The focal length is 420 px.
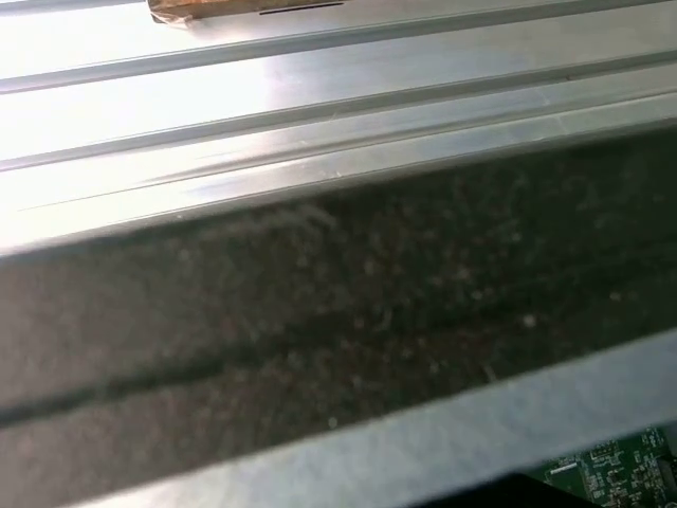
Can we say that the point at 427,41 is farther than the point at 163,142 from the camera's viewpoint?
Yes

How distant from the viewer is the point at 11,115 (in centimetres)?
19.5

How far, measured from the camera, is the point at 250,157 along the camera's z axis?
20.6 centimetres

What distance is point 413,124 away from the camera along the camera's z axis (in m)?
0.22

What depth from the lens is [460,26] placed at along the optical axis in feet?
0.76

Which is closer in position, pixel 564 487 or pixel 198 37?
pixel 564 487

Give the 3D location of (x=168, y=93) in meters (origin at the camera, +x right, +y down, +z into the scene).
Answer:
(-0.084, -0.082, 0.206)

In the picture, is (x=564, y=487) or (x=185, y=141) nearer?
(x=564, y=487)

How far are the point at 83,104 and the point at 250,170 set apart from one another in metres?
0.09

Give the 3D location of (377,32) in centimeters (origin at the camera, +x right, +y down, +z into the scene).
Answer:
(2.1, -12.2, 22.3)

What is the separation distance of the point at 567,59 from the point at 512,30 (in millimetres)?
36

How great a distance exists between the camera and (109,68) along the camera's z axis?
0.670ft

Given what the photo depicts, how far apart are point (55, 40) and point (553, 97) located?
261 mm

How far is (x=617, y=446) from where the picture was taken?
7.07 inches

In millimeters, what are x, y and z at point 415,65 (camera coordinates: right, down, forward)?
(41, -104, 224)

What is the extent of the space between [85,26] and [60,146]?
0.06 m

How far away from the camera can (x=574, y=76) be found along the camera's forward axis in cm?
23.4

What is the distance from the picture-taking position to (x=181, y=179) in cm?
20.0

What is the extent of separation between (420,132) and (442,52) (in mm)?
49

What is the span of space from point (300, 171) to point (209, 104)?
0.186ft

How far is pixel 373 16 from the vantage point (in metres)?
0.22
